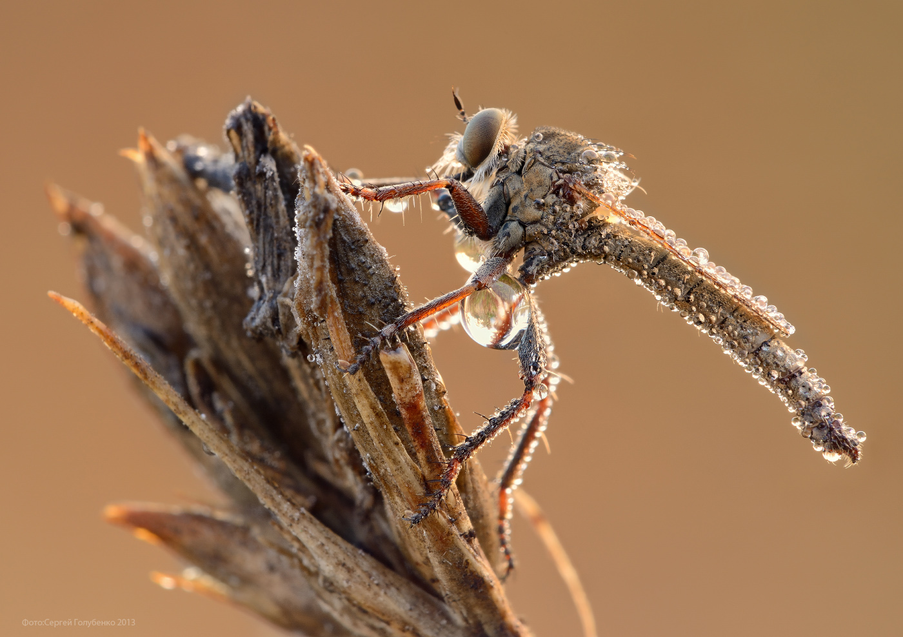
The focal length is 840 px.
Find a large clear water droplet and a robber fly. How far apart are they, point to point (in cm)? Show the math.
Large clear water droplet: at (496, 313), depth ≈ 2.3 cm
Robber fly: at (562, 235), depth ≈ 2.6 cm
Offset in the image plane ≈ 0.3 cm
Depth offset = 2.6 - 2.3 = 0.3 cm
Straight-line distance = √(offset in the image plane² + depth offset²) = √(0.3² + 0.3²) = 0.4 cm
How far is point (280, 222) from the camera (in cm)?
1.9
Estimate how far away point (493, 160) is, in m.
0.03
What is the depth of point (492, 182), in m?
0.03
